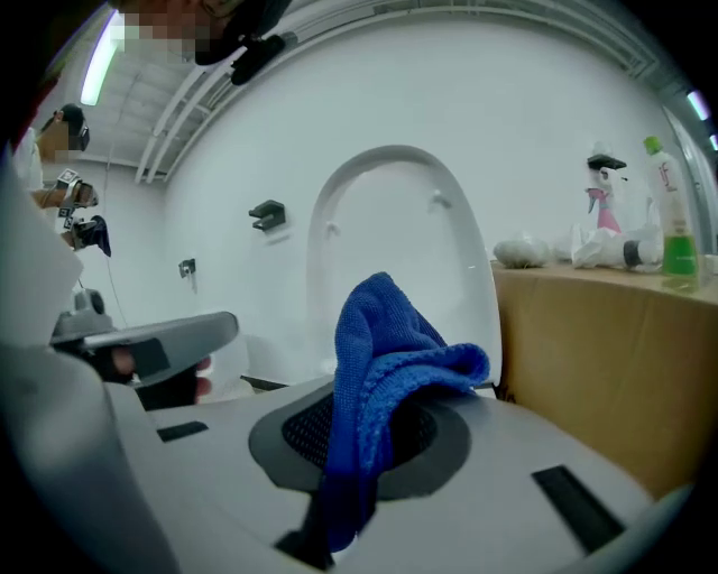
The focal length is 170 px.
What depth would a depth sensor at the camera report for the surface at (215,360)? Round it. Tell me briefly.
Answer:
The distance from the camera to the surface at (215,360) is 65 centimeters.
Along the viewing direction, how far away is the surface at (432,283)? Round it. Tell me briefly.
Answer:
The camera is separated from the surface at (432,283) by 33 centimeters.
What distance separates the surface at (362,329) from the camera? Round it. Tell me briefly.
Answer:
The surface at (362,329) lies at roughly 9 centimeters from the camera.
